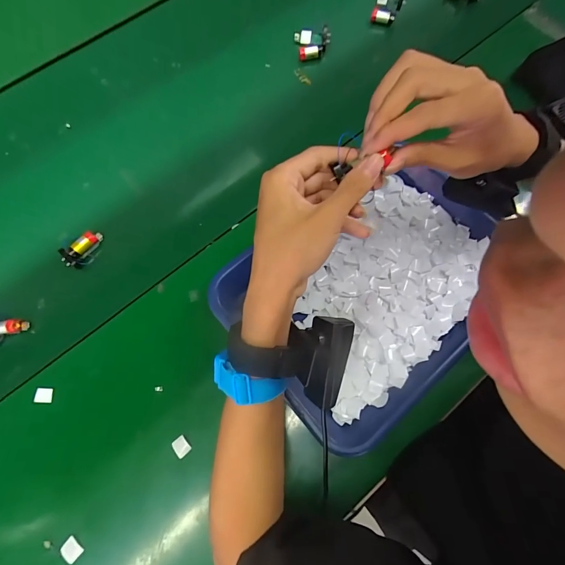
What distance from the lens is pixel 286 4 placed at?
35.77 inches

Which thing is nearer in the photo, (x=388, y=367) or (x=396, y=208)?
(x=388, y=367)

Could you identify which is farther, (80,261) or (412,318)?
(80,261)

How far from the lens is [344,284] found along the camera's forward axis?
1.357 ft

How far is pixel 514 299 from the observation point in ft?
0.216

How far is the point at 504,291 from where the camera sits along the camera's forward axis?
0.221ft

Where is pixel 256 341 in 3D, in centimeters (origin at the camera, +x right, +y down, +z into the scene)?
(-1.8, 4.2, 24.1)

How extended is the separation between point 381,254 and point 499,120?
0.202 meters

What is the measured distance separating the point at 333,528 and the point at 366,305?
0.225 metres

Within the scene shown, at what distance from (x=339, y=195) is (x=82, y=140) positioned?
0.473 m

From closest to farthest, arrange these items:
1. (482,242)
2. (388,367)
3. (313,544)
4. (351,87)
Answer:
(313,544) < (388,367) < (482,242) < (351,87)

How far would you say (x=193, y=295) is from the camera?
42.6 cm

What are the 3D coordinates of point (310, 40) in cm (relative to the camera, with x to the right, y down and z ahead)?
(4.7, -39.6, 55.9)

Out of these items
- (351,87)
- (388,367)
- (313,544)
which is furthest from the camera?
(351,87)

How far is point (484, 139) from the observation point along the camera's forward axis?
25.1 cm

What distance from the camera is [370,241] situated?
16.64 inches

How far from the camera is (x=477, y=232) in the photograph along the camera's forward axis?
0.426 metres

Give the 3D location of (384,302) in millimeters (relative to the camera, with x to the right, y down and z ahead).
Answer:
(123, 24, 405)

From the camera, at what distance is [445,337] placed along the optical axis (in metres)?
0.384

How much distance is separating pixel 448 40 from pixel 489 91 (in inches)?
20.36

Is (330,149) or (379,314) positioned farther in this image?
(379,314)

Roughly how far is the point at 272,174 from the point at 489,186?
20.7 cm

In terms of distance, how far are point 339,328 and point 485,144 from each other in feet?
0.587
